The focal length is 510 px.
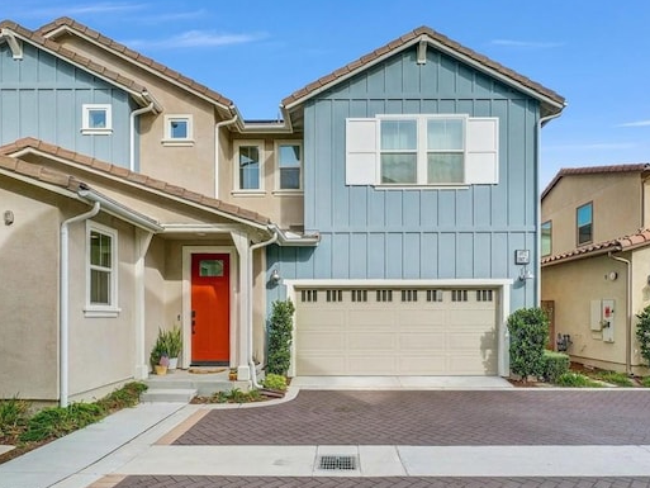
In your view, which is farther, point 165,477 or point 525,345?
point 525,345

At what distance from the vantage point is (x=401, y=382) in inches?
436

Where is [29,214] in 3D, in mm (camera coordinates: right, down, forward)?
(-4211, -416, 7076)

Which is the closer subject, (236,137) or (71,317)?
(71,317)

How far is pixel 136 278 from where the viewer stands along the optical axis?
936cm

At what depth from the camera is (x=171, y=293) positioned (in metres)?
10.9

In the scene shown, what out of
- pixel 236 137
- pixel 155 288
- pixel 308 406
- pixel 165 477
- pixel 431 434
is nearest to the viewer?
pixel 165 477

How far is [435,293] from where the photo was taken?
11.7 m

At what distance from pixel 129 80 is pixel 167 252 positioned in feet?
12.5

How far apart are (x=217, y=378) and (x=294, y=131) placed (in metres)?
6.20

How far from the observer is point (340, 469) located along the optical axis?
18.0 feet

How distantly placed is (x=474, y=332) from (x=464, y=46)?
6.39 meters

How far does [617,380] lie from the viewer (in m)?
11.3

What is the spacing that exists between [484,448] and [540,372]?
5.35 meters

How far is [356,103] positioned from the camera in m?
11.6

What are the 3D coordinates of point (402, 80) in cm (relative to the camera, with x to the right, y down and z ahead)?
(174, -371, 1164)

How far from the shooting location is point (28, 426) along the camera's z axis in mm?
6452

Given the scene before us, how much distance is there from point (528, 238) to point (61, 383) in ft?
31.5

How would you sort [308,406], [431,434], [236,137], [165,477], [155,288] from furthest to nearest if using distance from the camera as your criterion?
[236,137]
[155,288]
[308,406]
[431,434]
[165,477]

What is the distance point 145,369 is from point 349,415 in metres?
3.98

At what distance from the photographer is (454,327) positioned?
11.7 meters

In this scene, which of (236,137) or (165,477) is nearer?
(165,477)

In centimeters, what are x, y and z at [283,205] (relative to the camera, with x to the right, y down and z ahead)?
(-103, -93, 1237)
